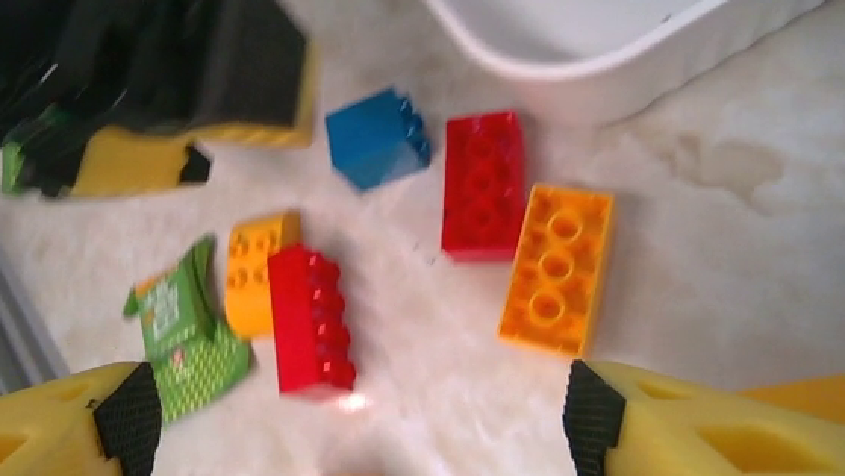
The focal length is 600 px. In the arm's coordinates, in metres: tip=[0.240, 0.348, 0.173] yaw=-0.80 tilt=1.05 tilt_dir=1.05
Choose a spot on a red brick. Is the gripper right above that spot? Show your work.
Red brick: pixel (309, 320)
Going straight down, the gripper lands at: (553, 462)
Gap right in the image ~ -0.086 m
Gap up in the image ~ 0.056 m
Image right, in the arm's axes = (cos(yaw), sin(yaw)) = (cos(-0.80), sin(-0.80)) = (0.697, -0.717)
Image up, in the arm's axes = (-sin(yaw), cos(yaw)) = (0.717, 0.697)
Move = gap right * image right + gap up * image up = -0.086 * (0.697, -0.717) + 0.056 * (0.717, 0.697) = (-0.020, 0.101) m
Goal = tip + move = (0.240, 0.348) + (-0.020, 0.101) = (0.220, 0.449) m
Length of the move = sqrt((-0.020)**2 + 0.101**2) = 0.103 m
Lined up (within 0.02 m)? 0.103 >= 0.02, so no
